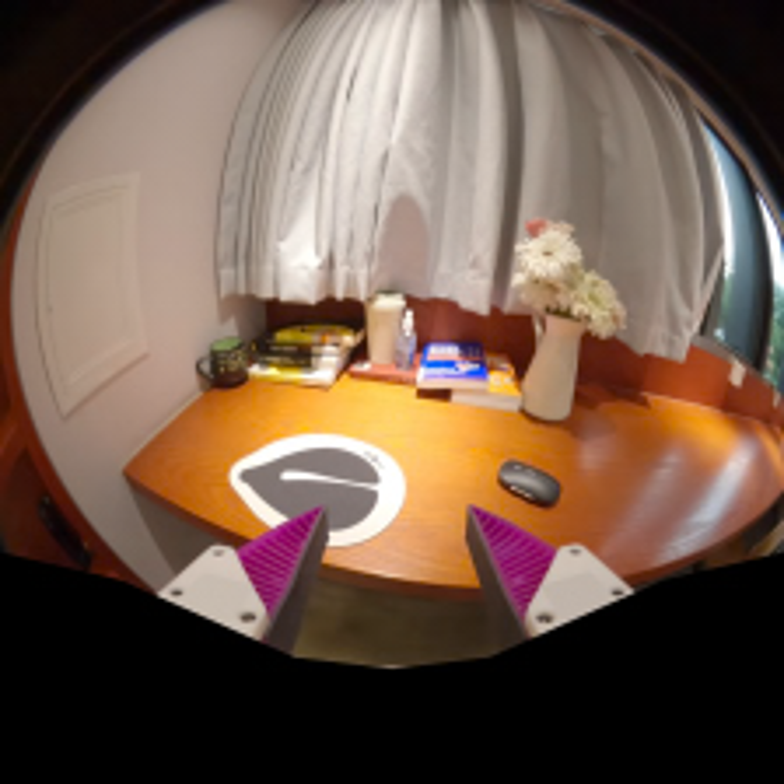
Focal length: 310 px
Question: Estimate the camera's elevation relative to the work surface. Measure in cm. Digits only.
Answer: 33.1

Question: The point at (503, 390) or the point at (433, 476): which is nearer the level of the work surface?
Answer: point at (433, 476)

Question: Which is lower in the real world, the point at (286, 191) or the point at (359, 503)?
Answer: point at (359, 503)

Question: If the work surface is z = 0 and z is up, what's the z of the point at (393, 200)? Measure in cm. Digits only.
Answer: 39.4

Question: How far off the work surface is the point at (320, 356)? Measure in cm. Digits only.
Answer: 5.5

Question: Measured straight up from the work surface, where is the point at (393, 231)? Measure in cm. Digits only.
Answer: 33.0

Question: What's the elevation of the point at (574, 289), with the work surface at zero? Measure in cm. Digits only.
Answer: 27.7

